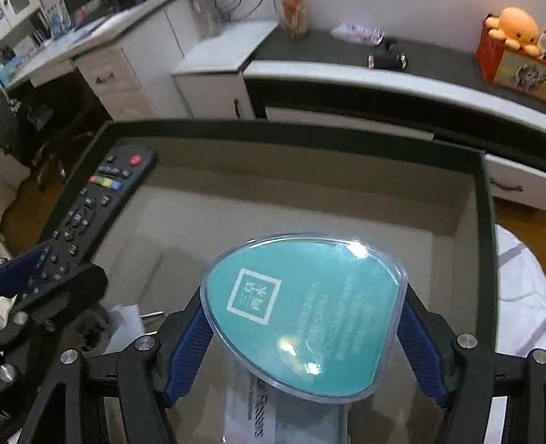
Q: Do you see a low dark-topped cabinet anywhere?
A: Yes.
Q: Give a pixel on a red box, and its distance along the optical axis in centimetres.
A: [524, 70], 52.5 cm
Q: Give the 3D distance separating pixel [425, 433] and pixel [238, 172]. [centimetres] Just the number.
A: 20.7
